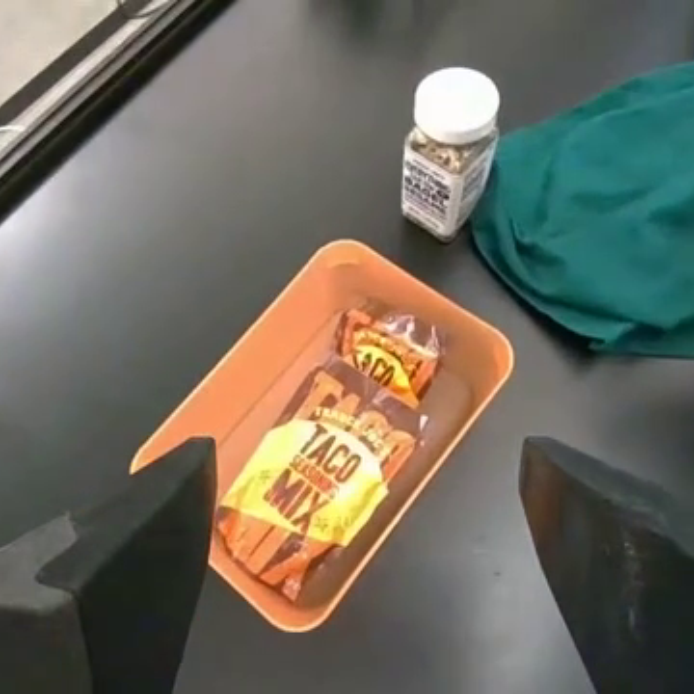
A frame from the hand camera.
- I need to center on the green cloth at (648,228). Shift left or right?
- From what I can see, right.
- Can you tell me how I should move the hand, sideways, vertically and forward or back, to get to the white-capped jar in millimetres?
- Move the gripper 66 mm right, 47 mm up and 270 mm forward.
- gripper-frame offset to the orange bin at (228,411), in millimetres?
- The hand-frame displacement from the fingertips to the orange bin at (228,411) is 61 mm left, 102 mm down and 236 mm forward.
